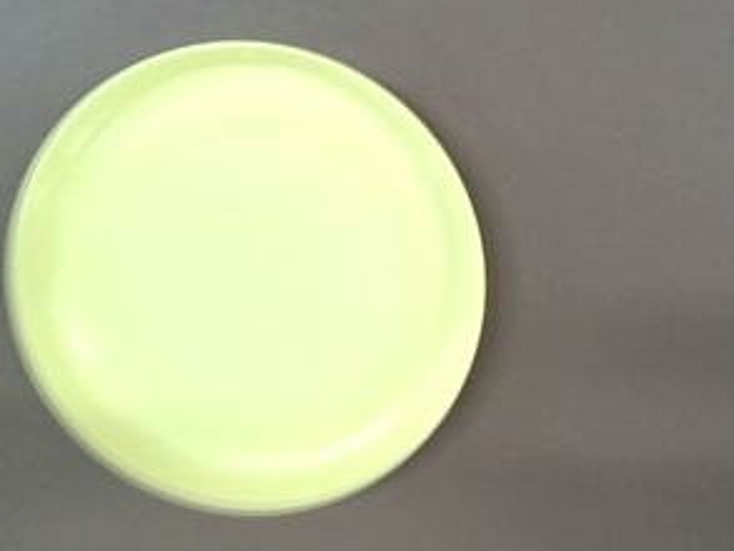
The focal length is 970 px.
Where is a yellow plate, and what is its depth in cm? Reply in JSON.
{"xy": [249, 274], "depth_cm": 38.9}
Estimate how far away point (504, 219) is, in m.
0.390
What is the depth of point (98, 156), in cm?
37.9
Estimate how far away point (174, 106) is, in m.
0.377
